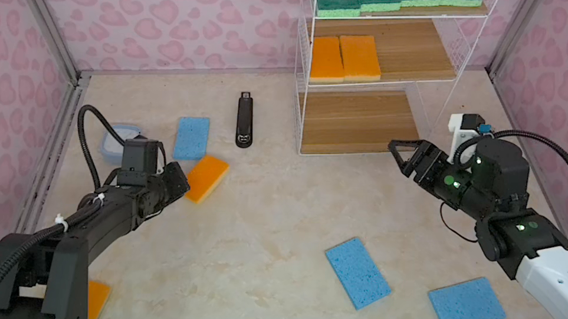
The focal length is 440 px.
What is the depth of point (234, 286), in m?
0.87
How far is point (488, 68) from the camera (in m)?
1.25
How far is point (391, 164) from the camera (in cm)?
104.5
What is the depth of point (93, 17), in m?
1.12
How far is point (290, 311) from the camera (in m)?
0.83
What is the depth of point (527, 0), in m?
1.07
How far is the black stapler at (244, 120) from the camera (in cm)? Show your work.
Edges: (244, 92), (244, 149)
Physical span ≈ 14.9 cm
Span in the image = 149 - 92 = 57 px
Distance from the camera = focal length · physical span / span in the image = 440 · 14.9 / 57 = 115.0 cm
